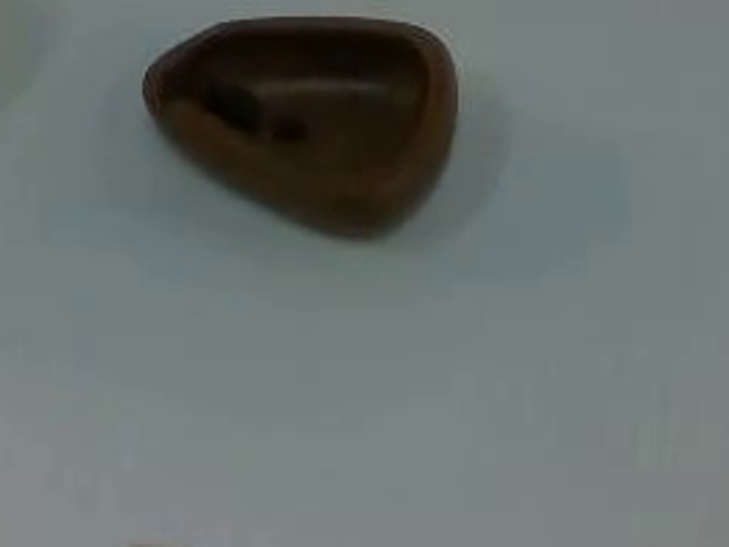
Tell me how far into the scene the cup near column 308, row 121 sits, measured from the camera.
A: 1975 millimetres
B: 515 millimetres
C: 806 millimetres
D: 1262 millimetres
B
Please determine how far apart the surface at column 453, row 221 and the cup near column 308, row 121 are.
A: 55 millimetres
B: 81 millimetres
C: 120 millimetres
A
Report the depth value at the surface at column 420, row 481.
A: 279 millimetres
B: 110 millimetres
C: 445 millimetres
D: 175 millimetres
C
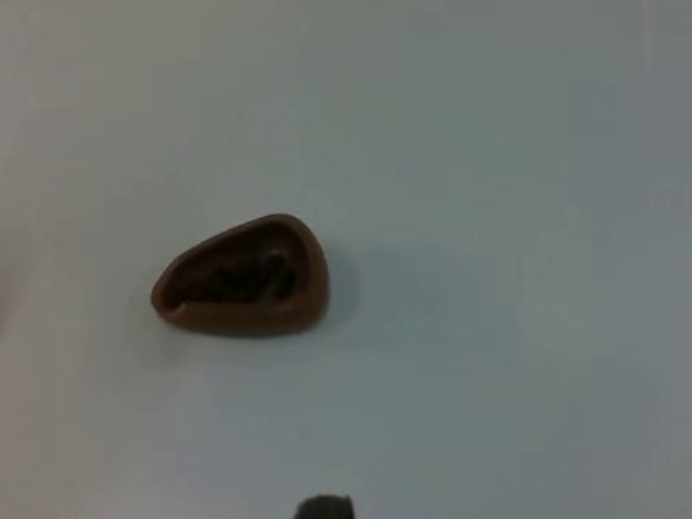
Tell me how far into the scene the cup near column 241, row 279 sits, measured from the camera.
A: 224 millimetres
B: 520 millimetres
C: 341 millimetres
B
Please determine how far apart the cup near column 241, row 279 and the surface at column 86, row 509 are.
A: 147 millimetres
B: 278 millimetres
A
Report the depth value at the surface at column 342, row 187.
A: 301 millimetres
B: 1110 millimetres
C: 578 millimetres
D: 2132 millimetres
C
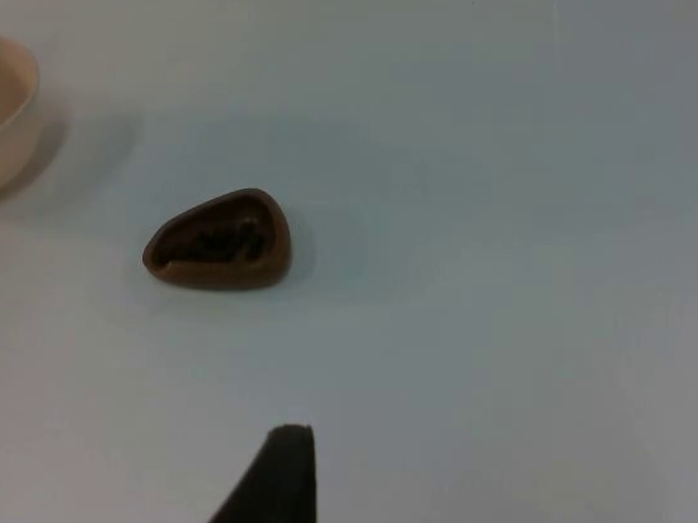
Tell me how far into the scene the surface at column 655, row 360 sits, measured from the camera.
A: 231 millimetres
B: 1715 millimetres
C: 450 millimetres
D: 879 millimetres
C
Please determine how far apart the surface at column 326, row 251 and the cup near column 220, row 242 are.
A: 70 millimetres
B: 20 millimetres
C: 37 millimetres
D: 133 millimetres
A
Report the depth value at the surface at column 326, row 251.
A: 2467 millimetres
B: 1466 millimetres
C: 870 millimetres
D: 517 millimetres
D
